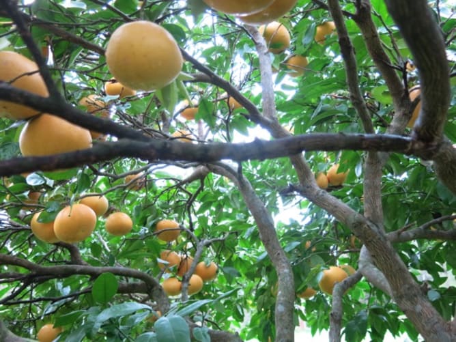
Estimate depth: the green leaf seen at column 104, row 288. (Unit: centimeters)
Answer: 140
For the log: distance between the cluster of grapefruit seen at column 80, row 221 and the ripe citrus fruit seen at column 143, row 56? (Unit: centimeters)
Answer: 66
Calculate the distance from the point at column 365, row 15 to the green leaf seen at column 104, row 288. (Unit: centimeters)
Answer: 75
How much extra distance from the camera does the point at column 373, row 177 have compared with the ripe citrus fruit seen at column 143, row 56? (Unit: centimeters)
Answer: 36
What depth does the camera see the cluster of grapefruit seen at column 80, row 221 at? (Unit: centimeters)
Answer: 159
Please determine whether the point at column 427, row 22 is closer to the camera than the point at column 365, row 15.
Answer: Yes.
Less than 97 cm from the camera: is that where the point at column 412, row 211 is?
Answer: No.
